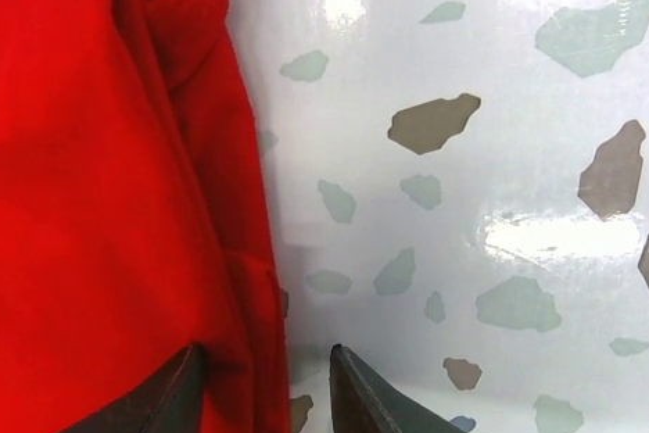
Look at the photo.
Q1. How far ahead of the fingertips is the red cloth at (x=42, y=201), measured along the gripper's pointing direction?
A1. 0.019 meters

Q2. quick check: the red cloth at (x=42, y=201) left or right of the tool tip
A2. Left

